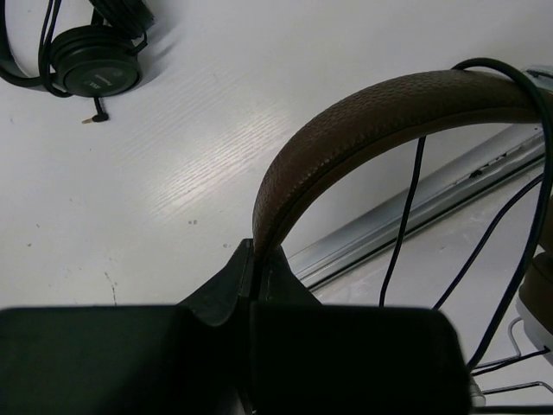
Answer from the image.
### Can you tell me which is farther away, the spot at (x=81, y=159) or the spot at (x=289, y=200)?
The spot at (x=81, y=159).

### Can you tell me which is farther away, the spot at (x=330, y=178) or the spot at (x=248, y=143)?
The spot at (x=248, y=143).

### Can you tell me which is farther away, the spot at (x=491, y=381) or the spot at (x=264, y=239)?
The spot at (x=491, y=381).

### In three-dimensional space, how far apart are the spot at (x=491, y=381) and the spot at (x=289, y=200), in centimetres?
Approx. 36.8cm.

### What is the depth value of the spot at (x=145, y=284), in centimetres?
Approx. 36.3cm.

